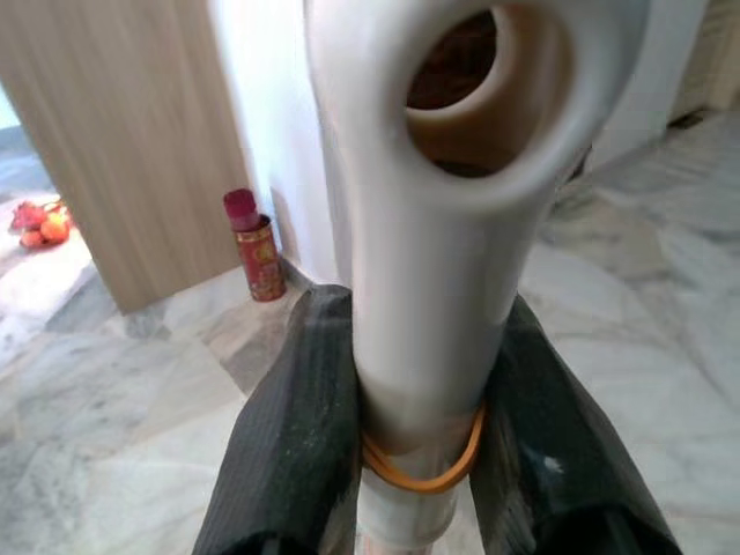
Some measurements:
### What is the true 3D distance from the point at (19, 377) to the point at (697, 459) in centimeters?
The straight-line distance between the point at (19, 377) and the point at (697, 459) is 145.2 centimetres.

### Tell me if the point at (141, 347) is nearer to the camera than 70 centimetres. Write 1 for yes and 0 for no.
0

### From the point at (297, 162), how far is the point at (141, 347) in centimeters?
The actual distance between the point at (297, 162) and the point at (141, 347) is close to 61.4 centimetres.

### What's the depth of the point at (697, 459) in this frame in centimeters?
Looking through the camera, the point at (697, 459) is about 85.1 centimetres away.

### Find the real distance, not the image one, between the point at (28, 130) and the point at (121, 517). Give it in centimeters.
The straight-line distance between the point at (28, 130) and the point at (121, 517) is 77.4 centimetres.

### How far into the scene is the point at (28, 130), counting from the camera in centimeters?
The z-distance from the camera to the point at (28, 130) is 94.5 centimetres.

### How far from the camera would you say the point at (294, 139) is in centimeters?
Measured from the camera, the point at (294, 139) is 96.2 centimetres away.

